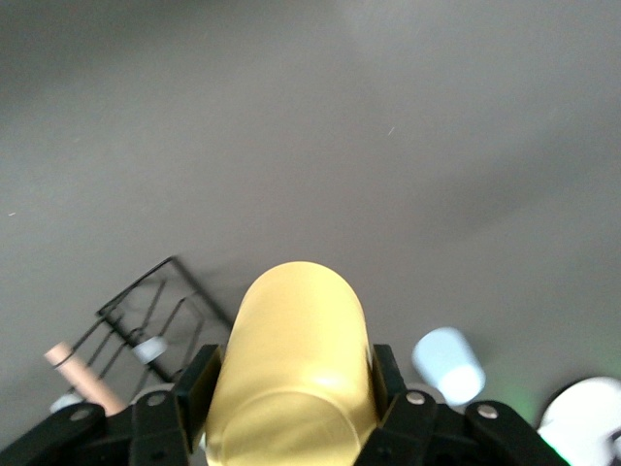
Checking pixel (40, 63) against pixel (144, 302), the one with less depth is pixel (40, 63).
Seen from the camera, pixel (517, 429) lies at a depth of 9.7 cm.
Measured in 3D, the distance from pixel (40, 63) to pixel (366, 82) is 38.0 cm.
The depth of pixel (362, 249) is 51.8 cm.
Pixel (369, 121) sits 47.2 cm from the camera.
